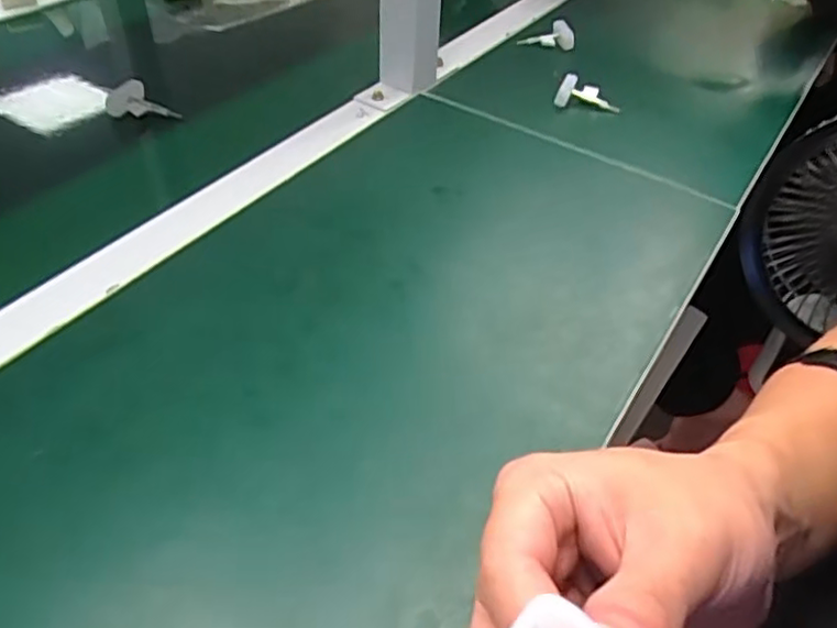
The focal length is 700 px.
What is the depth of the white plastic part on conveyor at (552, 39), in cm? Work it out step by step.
Edge pixels: (517, 41), (574, 48)
Actual span ~ 6.0 cm
Apparent span = sqrt((574 - 517)**2 + (48 - 41)**2) = 57 px
Distance from the camera = focal length * actual span / apparent span = 700 * 6.0 / 57 = 73.7 cm
